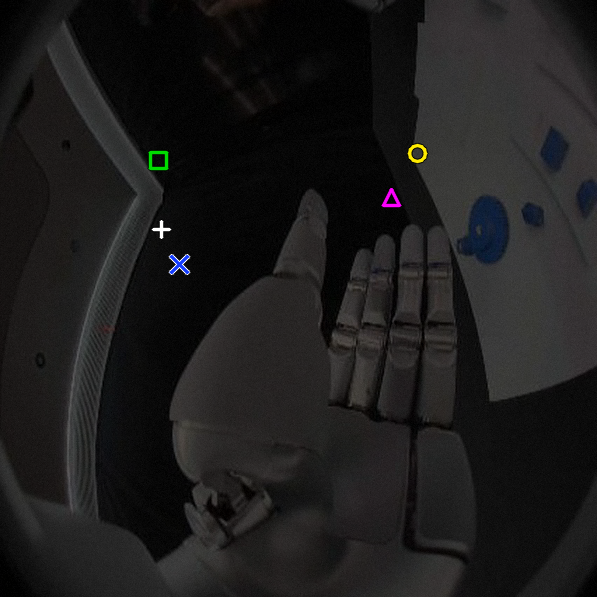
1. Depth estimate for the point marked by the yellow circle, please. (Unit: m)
approximately 0.295 meters
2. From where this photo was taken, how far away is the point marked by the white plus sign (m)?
approximately 1.255 meters
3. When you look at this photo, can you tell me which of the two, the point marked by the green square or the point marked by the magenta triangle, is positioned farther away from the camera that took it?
the point marked by the green square
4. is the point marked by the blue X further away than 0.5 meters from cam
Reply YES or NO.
YES
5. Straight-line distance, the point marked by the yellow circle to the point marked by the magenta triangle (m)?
approximately 0.513 meters
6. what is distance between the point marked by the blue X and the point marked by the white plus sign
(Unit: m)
approximately 0.509 meters
